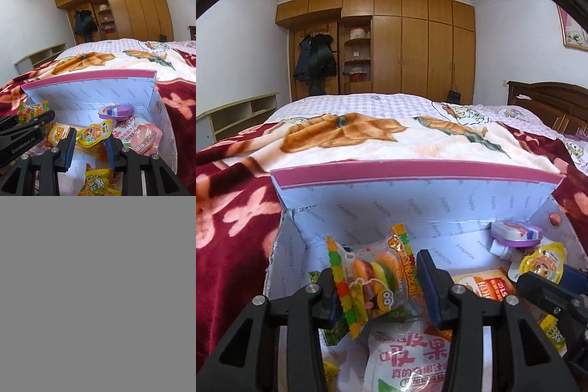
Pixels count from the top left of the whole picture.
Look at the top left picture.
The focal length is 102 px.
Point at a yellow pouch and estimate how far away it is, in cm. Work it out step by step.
Position in the image: (95, 134)
Opposite edges: (77, 142), (112, 125)
Span in pixels = √((112 - 77)² + (142 - 125)²) = 39 px
True span ≈ 4.3 cm
Depth = focal length · true span / span in pixels = 102 · 4.3 / 39 = 11.2 cm
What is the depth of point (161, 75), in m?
0.286
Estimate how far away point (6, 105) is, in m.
0.317
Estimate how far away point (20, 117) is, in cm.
15.1
